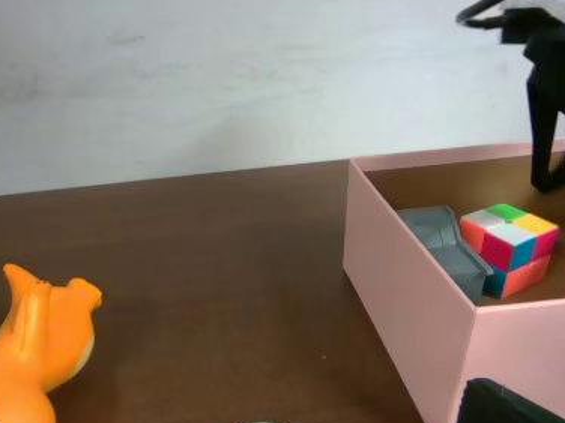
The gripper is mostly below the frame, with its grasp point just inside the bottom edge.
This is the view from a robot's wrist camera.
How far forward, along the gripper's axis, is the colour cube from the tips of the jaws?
About 24.2 centimeters along the axis.
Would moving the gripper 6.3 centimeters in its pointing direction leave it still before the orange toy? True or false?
true
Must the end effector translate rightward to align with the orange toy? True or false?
false
